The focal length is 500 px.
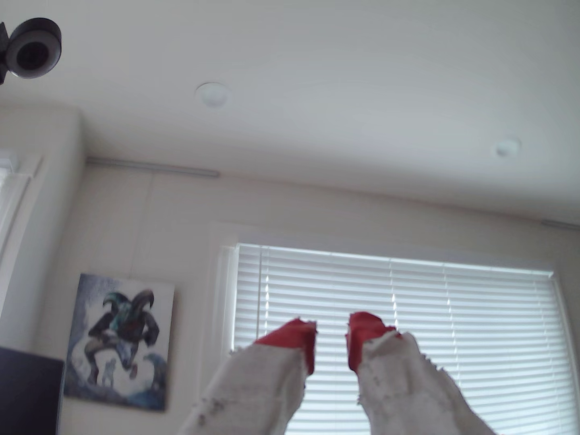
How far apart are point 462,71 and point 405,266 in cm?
59.7

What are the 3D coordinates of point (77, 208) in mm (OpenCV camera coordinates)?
(-626, -28, 1347)

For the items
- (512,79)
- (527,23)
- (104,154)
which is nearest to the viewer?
(527,23)

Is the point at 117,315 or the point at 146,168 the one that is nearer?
the point at 117,315

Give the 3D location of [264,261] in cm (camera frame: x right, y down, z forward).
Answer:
(-7.1, 11.9, 135.8)

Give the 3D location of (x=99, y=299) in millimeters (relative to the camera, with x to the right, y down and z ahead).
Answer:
(-494, 210, 1189)

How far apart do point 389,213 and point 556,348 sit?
0.737 m

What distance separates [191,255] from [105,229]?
265 millimetres

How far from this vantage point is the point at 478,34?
1121 mm

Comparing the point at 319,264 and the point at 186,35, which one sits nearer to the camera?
the point at 186,35

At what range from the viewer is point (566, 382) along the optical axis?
4.258ft

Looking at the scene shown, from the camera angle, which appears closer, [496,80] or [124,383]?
[124,383]

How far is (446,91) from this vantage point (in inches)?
49.95

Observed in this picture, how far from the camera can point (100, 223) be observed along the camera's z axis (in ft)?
4.386

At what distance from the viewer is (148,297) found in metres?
1.222

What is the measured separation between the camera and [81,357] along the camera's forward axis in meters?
1.085

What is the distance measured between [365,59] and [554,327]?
41.49 inches

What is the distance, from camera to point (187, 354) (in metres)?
1.165

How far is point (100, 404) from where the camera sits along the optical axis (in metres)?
1.031

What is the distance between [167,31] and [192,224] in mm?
552

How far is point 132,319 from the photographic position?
3.857 ft

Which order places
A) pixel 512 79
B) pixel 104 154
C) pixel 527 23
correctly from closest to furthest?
pixel 527 23
pixel 512 79
pixel 104 154

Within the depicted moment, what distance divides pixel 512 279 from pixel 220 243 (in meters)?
0.940
